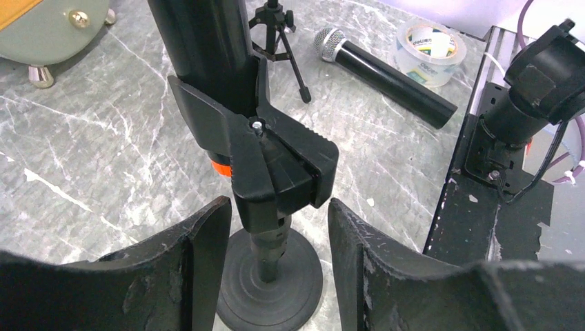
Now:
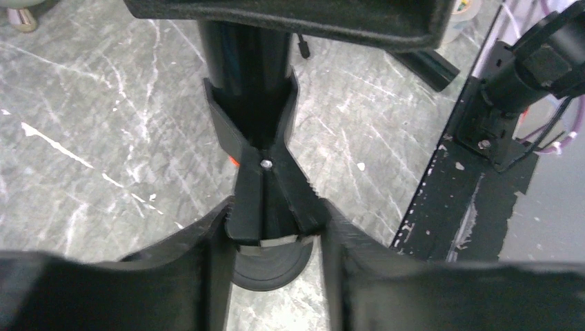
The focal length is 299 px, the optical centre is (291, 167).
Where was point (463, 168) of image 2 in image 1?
[477, 200]
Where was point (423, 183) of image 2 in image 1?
[438, 217]
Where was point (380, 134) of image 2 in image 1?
[387, 169]
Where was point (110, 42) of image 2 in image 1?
[120, 94]
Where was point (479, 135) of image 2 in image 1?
[488, 166]
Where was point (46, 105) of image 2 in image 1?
[51, 152]
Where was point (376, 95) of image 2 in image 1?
[378, 133]
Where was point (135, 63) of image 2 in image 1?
[142, 112]
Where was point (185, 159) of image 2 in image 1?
[187, 200]
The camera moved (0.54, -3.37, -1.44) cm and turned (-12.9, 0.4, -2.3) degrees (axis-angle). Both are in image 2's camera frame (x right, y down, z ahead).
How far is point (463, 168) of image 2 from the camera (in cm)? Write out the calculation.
Same point in image 1: (477, 200)
Lens distortion: small
Corrected for the turn = (477, 200) rotated by (12.9, -0.4, 2.3) degrees = (474, 140)
Parallax in y = 140 - 168 = -28 px
Pixels from centre = 140 - 167 = -27 px
Depth = (focal length × move down - pixels from centre × move ahead) / parallax = (299 × (-3.37) - (-27) × (-1.44)) / (-28) = (-1007.63 - 38.88) / (-28) = -1046.51 / (-28) = 37.4 cm
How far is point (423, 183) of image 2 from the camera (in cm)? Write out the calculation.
Same point in image 1: (438, 217)
Lens distortion: small
Corrected for the turn = (438, 217) rotated by (12.9, -0.4, 2.3) degrees = (433, 155)
Parallax in y = 155 - 183 = -28 px
Pixels from centre = 155 - 167 = -12 px
Depth = (focal length × move down - pixels from centre × move ahead) / parallax = (299 × (-3.37) - (-12) × (-1.44)) / (-28) = (-1007.63 - 17.28) / (-28) = -1024.91 / (-28) = 36.6 cm
